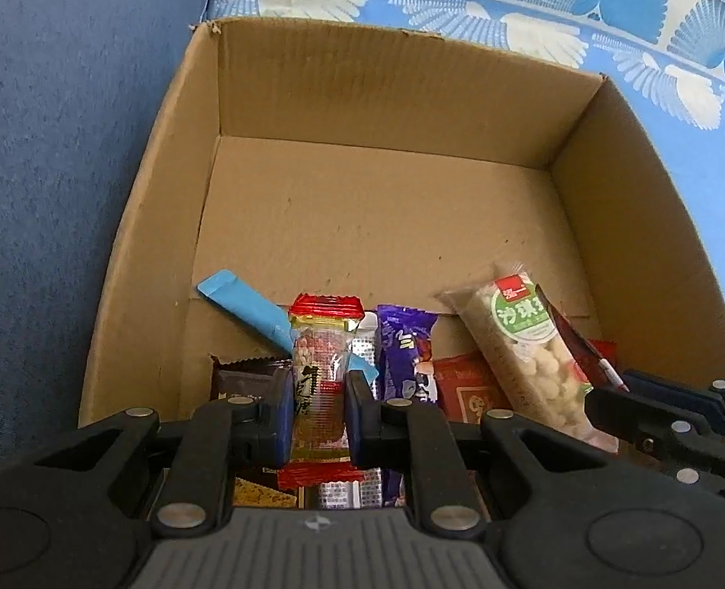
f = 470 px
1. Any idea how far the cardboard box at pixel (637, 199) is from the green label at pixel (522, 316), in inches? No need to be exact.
4
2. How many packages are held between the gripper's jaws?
There is one package held between the gripper's jaws.
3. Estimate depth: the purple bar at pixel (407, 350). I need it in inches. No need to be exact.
9
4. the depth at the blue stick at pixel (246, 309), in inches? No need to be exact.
10
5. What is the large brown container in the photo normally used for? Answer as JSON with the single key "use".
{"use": "storing or shipping items"}
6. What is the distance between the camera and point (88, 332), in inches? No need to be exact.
7
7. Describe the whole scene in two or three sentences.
A black gripper reaches into an open cardboard box and holds a clear packet with red ends. Other colourful snack-like packets, including blue, purple and red ones, lie in the box. Around it are a dark blue surface on the left and a light-blue patterned cloth at the top and right.
